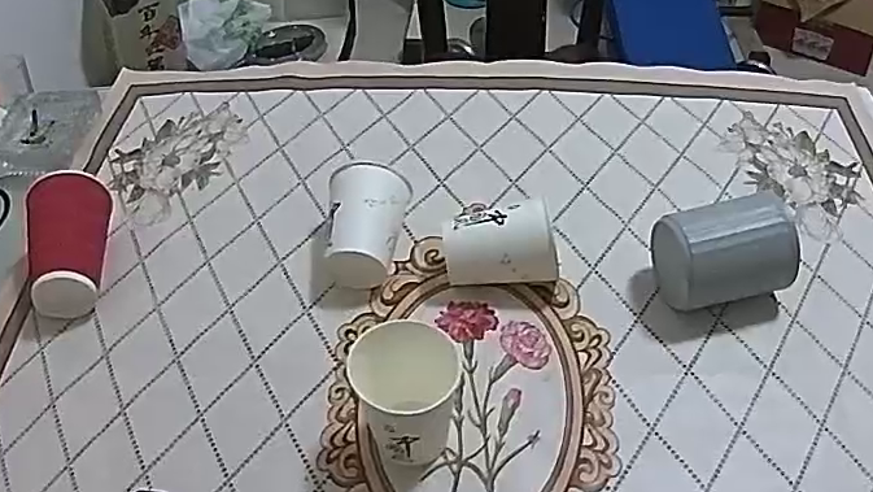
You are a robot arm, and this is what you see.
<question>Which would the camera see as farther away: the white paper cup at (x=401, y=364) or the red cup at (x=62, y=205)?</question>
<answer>The red cup, it's more distant.</answer>
